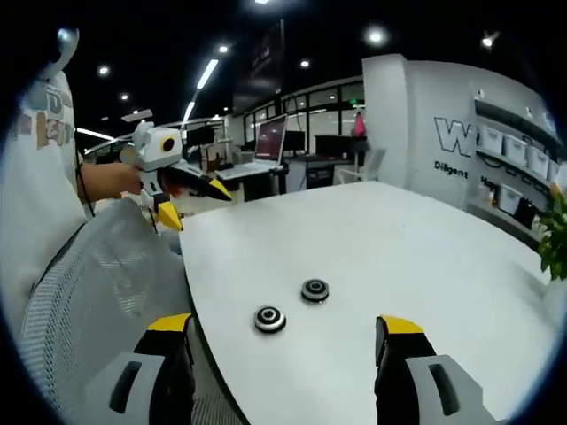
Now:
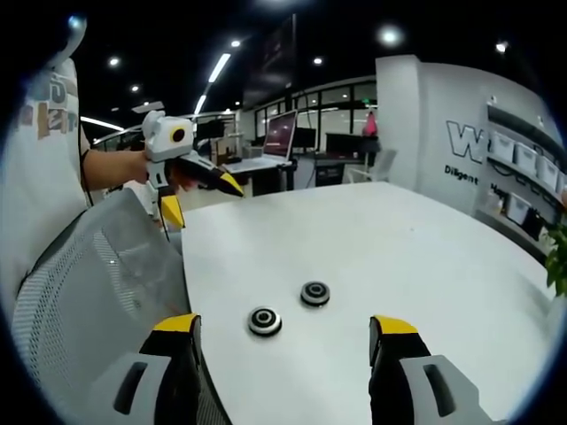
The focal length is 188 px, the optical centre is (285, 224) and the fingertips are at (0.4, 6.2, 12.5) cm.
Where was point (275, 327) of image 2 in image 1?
[280, 324]
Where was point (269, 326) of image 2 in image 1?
[274, 323]
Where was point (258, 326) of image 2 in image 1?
[263, 323]
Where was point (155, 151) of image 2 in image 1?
[146, 161]
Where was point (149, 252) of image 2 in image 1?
[149, 259]
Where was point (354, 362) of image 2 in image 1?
[356, 357]
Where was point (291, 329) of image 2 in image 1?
[294, 326]
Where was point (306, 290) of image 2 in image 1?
[306, 288]
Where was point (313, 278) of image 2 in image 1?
[312, 276]
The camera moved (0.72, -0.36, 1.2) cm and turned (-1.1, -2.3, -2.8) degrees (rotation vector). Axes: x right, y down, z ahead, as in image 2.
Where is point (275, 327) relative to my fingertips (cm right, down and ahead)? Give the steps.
Same point in image 1: (280, 324)
Lens distortion: too large to triangulate
Estimated depth ≈ 20.3 cm
Right of the camera ≈ -1.2 cm
Down from the camera ≈ 12.5 cm
Offset = (right, down, depth) − fingertips = (-1.2, 12.5, 20.3) − (0.4, 6.2, 12.5) = (-1.6, 6.3, 7.8) cm
Is that point where the fingertips would close? no
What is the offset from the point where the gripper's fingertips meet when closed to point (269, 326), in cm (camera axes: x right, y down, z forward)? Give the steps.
Same point in image 1: (274, 323)
Lens distortion: too large to triangulate
Estimated depth ≈ 20.2 cm
Right of the camera ≈ -1.9 cm
Down from the camera ≈ 12.2 cm
Offset = (right, down, depth) − fingertips = (-1.9, 12.2, 20.2) − (0.4, 6.2, 12.5) = (-2.3, 6.0, 7.7) cm
Is that point where the fingertips would close? no
